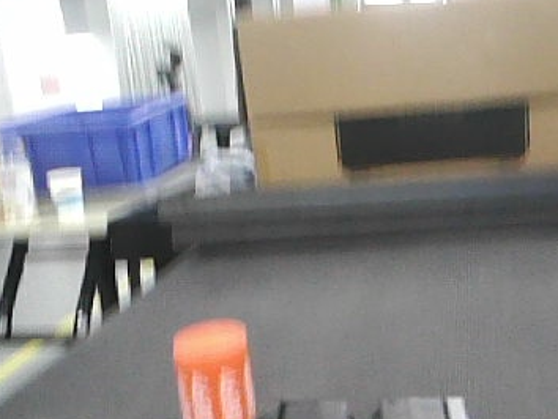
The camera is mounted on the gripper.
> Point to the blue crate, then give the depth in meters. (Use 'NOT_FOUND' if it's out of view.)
<101, 142>, 1.725 m
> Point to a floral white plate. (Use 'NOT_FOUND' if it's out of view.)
NOT_FOUND
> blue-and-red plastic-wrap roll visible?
Nope.
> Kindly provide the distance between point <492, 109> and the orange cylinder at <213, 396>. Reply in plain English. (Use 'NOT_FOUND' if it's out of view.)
Somewhere around 0.633 m.
